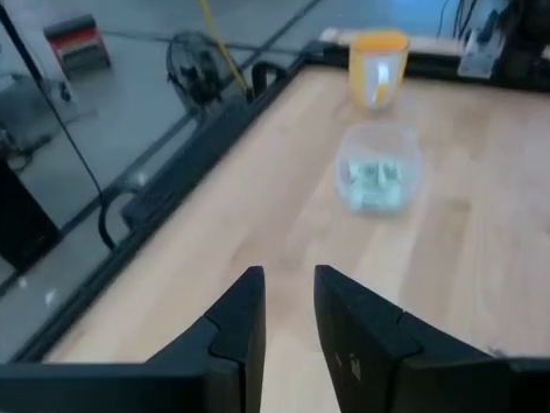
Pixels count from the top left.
Query: Camera-to-spot at (192,301) range?
1: 4.3 in
2: 8.3 in
3: 2.2 in
4: 16.1 in
Result: 4
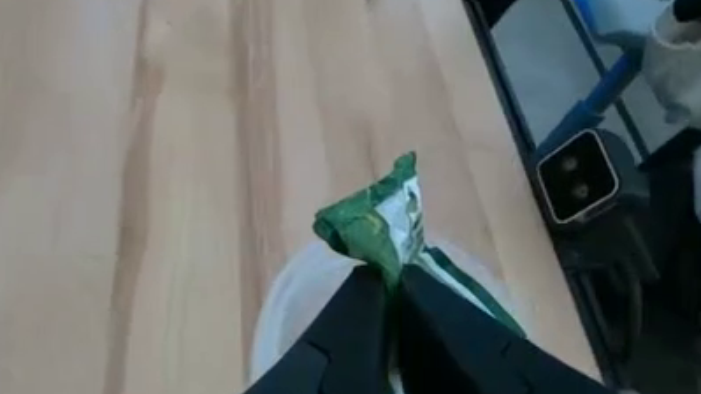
Query: Camera-to-spot at (260,58) range?
1: 22.8 in
2: 11.7 in
Result: 2
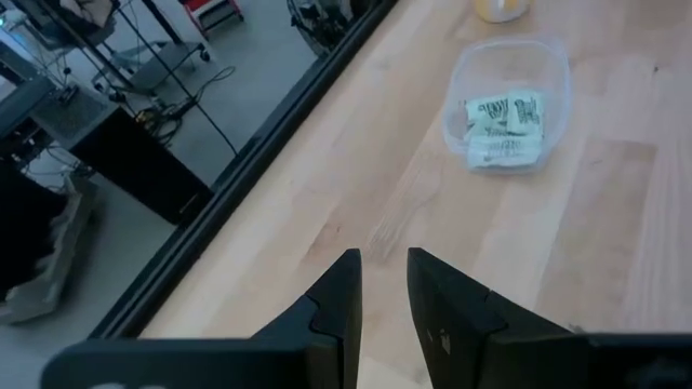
Query: Camera-to-spot at (399,297) range?
1: 23.0 in
2: 5.0 in
3: 49.5 in
4: 10.7 in
Result: 4
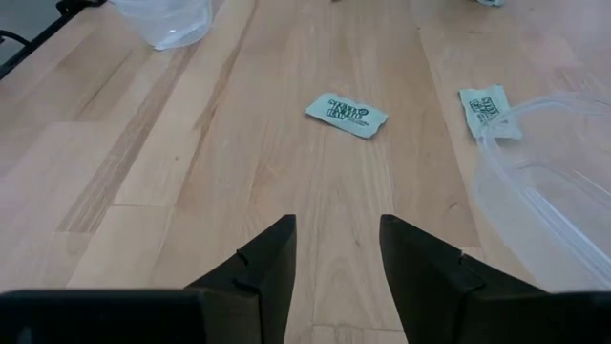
Query: Camera-to-spot at (537,225) range?
1: 7.0 in
2: 26.5 in
3: 3.6 in
4: 13.6 in
Result: 1
